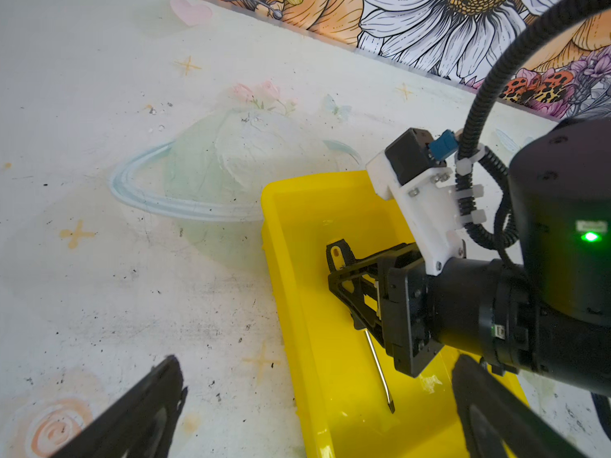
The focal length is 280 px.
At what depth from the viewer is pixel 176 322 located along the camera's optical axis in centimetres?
24.0

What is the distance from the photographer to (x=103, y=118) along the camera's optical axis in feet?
0.934

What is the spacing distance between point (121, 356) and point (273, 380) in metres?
0.119

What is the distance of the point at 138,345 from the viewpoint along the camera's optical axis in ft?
0.746

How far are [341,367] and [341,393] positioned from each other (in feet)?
0.064

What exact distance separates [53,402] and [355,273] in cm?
22.9

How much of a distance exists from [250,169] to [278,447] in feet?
0.800

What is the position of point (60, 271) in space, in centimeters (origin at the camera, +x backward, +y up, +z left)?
(-23.1, -3.1, 19.2)

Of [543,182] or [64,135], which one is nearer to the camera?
[543,182]

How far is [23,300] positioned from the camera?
21.9cm

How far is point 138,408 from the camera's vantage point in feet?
0.249

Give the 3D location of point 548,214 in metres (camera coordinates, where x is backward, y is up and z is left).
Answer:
(-0.095, 0.005, -0.088)

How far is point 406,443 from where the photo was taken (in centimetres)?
25.1

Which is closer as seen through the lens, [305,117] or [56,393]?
[56,393]

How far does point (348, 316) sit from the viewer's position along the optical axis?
0.913 ft

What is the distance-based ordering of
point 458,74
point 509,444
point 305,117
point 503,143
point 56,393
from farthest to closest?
point 458,74, point 503,143, point 305,117, point 56,393, point 509,444

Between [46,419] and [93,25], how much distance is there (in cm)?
36.4

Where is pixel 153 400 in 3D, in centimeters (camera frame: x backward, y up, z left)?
(-8.2, -4.5, 4.2)

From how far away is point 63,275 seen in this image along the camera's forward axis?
0.756 ft

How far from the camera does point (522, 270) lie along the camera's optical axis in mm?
147

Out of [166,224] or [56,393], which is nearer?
[56,393]

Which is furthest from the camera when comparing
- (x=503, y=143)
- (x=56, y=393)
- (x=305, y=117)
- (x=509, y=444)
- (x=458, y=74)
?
(x=458, y=74)

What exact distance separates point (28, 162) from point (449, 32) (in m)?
0.581
